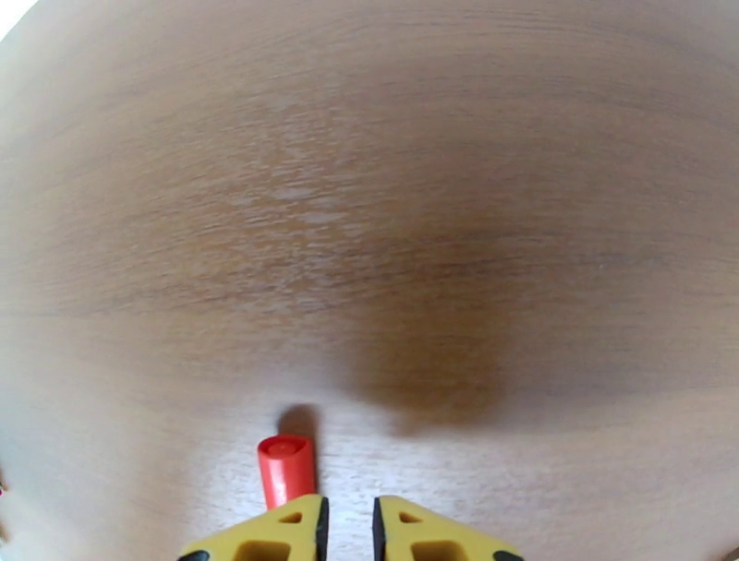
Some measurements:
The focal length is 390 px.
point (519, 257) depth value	0.104m
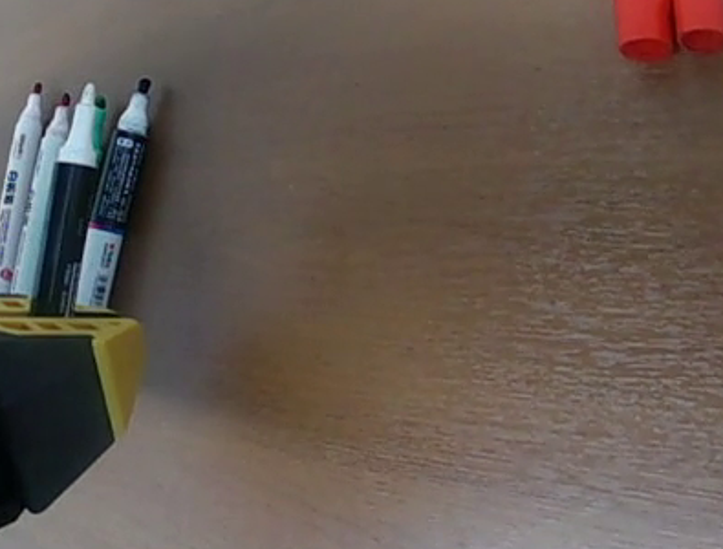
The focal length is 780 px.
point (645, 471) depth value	0.176m
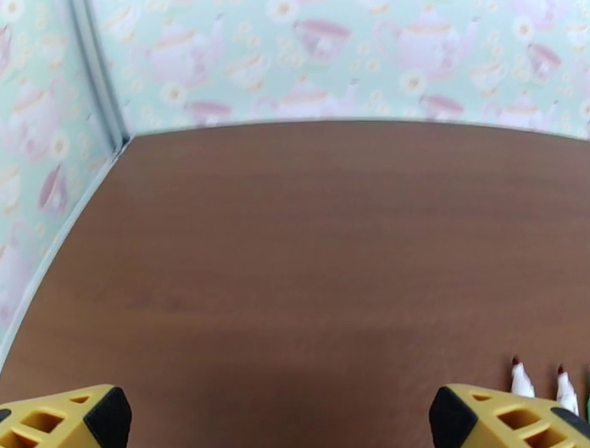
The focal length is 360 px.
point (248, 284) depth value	0.250m
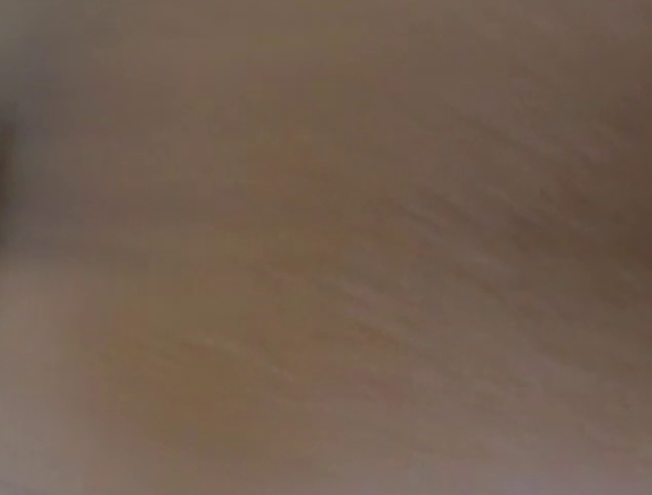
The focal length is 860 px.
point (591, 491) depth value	0.193m
